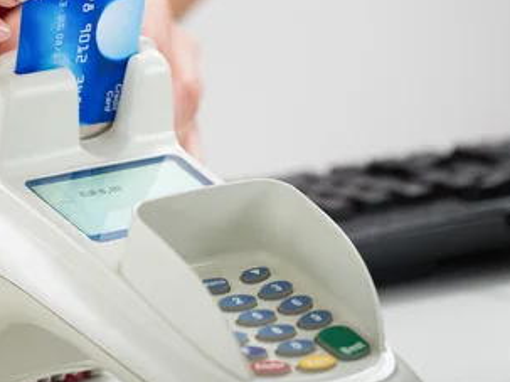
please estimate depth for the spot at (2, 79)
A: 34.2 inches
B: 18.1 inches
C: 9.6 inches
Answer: A
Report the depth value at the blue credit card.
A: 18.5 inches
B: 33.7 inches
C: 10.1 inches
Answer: B
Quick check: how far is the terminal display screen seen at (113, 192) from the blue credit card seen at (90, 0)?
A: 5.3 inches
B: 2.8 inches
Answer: B
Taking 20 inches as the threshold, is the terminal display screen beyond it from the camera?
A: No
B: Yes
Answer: B
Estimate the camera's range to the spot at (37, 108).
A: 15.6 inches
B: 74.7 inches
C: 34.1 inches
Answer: C
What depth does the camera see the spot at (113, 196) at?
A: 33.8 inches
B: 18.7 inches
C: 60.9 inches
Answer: A
